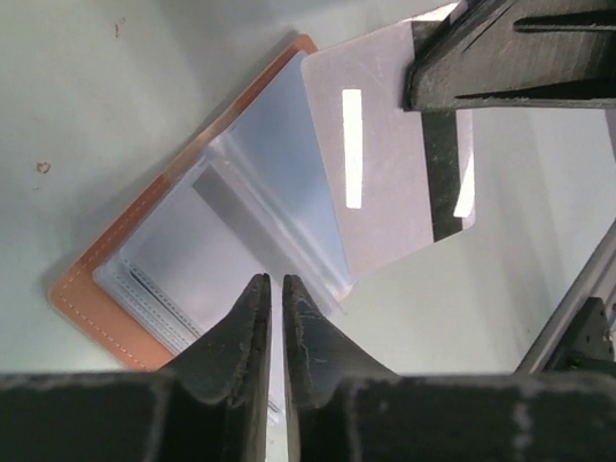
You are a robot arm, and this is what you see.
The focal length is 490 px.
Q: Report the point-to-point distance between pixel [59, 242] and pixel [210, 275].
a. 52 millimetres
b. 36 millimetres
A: a
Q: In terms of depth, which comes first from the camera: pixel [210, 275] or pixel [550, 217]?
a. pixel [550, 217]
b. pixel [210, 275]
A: b
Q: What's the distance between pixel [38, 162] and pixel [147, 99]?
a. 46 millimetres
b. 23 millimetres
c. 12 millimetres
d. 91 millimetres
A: a
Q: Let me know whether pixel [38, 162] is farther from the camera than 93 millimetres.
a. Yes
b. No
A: a
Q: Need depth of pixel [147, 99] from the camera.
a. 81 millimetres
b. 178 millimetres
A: b
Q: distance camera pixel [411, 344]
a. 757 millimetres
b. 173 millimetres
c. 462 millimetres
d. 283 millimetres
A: d
